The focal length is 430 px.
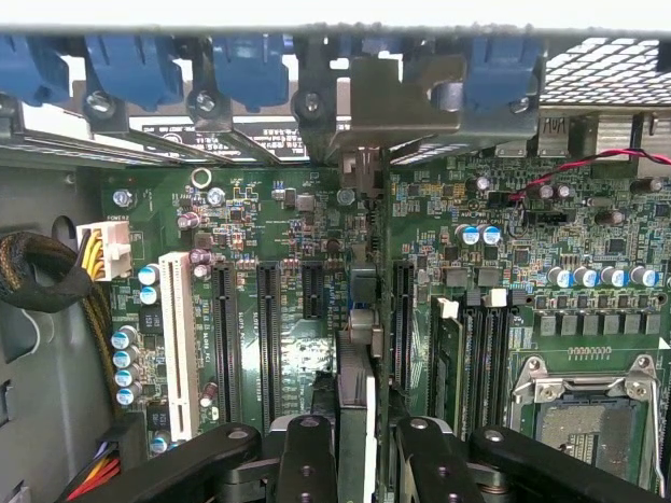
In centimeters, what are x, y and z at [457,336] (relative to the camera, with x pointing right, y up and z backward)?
(5.1, -3.6, -17.9)

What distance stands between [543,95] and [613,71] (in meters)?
0.033

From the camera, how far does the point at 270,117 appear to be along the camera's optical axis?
0.624 feet

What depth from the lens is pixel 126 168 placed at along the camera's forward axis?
190mm

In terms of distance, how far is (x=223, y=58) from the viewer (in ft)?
0.226

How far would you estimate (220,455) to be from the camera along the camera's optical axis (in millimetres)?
91

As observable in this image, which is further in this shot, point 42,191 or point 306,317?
point 306,317

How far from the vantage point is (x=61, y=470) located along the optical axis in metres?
0.172

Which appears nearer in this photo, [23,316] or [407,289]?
[23,316]

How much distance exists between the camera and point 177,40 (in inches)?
2.93

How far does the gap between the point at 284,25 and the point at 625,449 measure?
10.36 inches

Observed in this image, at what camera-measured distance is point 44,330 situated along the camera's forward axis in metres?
0.153

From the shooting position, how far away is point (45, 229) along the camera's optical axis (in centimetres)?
16.5

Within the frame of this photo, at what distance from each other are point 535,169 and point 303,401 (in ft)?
0.510

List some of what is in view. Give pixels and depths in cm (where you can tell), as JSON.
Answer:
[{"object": "gpu", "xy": [355, 387]}, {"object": "green motherboard", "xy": [316, 226], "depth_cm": 19.6}]

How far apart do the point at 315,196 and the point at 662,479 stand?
0.758 ft

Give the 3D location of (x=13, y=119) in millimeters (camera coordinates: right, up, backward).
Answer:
(-63, 26, -82)

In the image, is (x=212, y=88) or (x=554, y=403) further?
(x=554, y=403)
